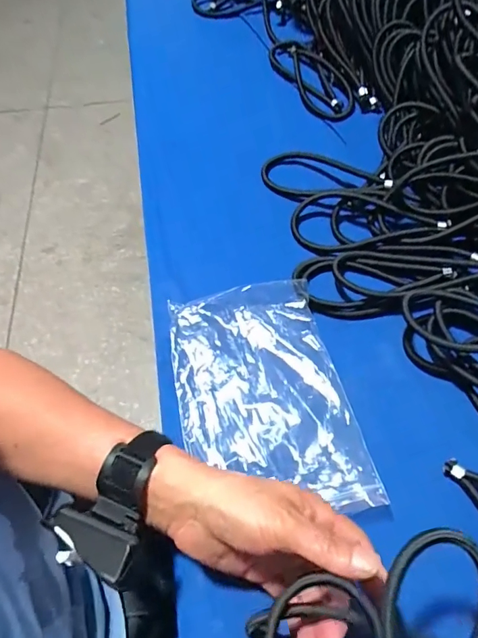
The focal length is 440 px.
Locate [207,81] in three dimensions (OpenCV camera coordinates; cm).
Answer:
(-6.8, -51.2, 94.2)

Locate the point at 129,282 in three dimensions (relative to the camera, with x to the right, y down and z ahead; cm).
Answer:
(-35.7, -12.0, 142.2)

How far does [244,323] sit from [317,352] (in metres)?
0.081

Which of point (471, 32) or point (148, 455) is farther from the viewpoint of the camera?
point (471, 32)

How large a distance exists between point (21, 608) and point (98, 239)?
1340mm

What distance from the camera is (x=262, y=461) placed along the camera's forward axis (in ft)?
1.268

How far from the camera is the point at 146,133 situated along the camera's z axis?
112.9 cm

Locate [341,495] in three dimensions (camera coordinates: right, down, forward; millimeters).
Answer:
(84, 143, 355)

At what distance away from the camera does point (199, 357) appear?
0.439m

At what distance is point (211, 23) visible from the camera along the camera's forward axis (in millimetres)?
817

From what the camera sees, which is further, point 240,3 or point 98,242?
point 98,242

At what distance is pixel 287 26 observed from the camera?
82.2cm

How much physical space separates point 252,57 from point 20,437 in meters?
0.810

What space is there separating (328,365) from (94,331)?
1035 millimetres

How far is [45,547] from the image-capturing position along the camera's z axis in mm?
353

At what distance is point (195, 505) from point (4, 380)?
0.614 feet

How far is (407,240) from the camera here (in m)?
0.483

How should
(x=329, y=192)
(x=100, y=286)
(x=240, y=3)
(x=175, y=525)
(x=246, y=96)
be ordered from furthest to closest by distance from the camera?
(x=100, y=286)
(x=246, y=96)
(x=240, y=3)
(x=329, y=192)
(x=175, y=525)

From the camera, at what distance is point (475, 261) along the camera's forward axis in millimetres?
464

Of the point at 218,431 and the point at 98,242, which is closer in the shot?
the point at 218,431

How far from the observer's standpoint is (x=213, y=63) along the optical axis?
0.916 meters

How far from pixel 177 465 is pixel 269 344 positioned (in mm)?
167

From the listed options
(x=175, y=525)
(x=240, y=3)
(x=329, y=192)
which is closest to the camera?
(x=175, y=525)
